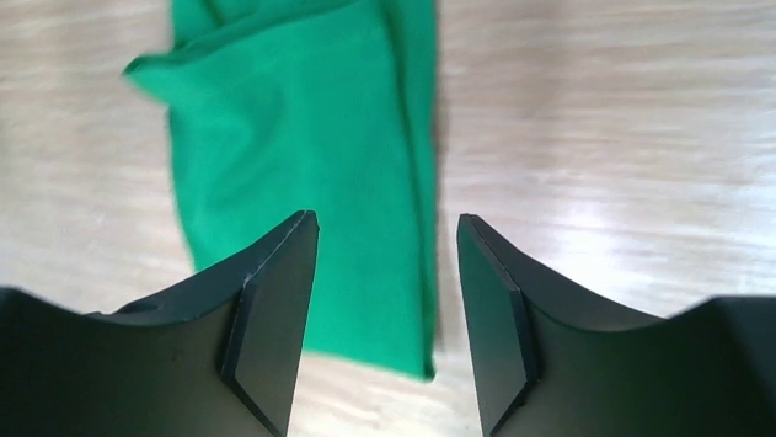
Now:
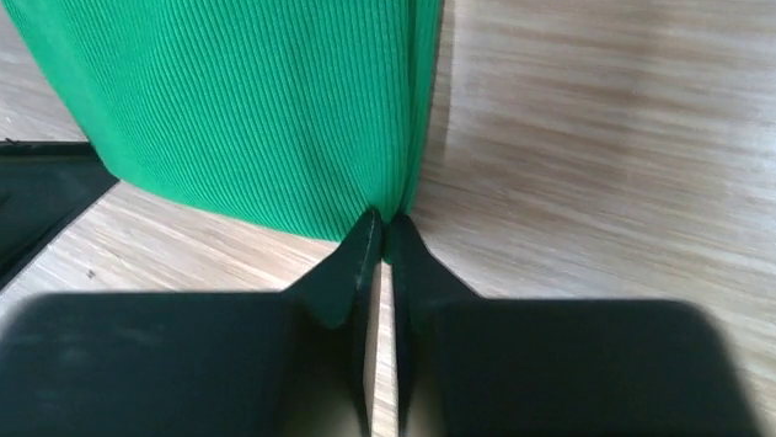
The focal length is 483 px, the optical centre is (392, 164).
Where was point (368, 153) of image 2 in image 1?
[405, 322]
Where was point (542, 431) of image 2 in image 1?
on the gripper
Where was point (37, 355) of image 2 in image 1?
on the gripper
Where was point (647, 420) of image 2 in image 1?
on the gripper
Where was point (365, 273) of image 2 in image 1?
on the gripper
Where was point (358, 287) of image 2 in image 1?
on the gripper
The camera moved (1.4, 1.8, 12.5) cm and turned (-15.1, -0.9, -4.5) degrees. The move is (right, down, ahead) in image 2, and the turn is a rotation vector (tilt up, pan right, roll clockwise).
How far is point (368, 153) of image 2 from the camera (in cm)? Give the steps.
In image 1: (405, 322)
Lens distortion: small
Without the rotation = (405, 322) rotated by (15.1, 0.9, 4.5) degrees = (405, 190)
Shift in x = 405 − 368 = 37 px
Pixels from centre = 405 − 392 = 13 px
Depth = (focal length × move right − pixels from centre × move ahead) / shift = (483 × 1.4 − 13 × 12.5) / 37 = (676.2 − 162.5) / 37 = 513.7 / 37 = 13.9 cm
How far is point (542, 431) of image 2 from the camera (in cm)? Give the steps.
In image 1: it moves with the camera, so can't triangulate
Depth by eye ≈ 3.0 cm
